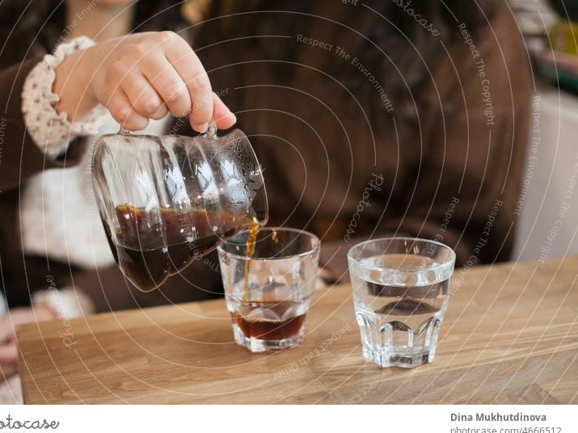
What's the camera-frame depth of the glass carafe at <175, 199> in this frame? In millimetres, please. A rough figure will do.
Roughly 805 millimeters

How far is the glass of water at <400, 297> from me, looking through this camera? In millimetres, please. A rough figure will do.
Roughly 812 millimeters

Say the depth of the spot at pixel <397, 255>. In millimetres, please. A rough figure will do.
Roughly 856 millimeters

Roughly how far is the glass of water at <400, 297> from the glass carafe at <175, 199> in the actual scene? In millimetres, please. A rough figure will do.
Roughly 176 millimeters

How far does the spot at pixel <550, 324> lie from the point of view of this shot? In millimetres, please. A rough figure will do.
Roughly 870 millimeters

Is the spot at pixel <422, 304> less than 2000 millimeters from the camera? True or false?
True

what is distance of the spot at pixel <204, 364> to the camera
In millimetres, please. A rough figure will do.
Roughly 826 millimeters

